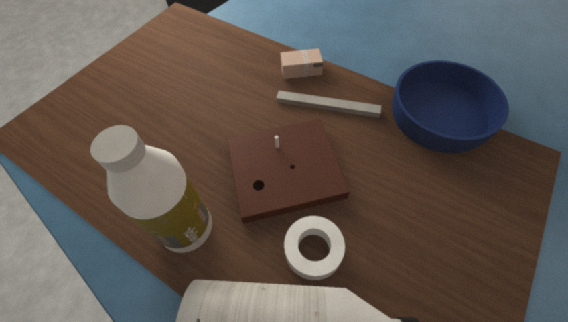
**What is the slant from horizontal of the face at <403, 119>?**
approx. 88°

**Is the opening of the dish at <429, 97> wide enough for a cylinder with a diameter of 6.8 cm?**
yes

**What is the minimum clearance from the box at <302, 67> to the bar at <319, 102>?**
approx. 3.0 cm

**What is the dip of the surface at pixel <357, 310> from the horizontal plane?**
approx. 40°

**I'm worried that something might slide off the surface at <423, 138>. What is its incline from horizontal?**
approx. 84°

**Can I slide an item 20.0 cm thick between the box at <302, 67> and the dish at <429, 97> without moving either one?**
no

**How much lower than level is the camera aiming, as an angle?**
approx. 58°

